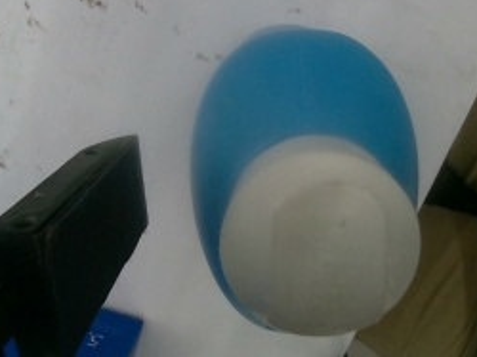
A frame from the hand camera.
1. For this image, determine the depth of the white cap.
approx. 5.9 centimetres
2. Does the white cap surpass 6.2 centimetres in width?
no
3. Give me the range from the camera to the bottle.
approx. 6.8 centimetres
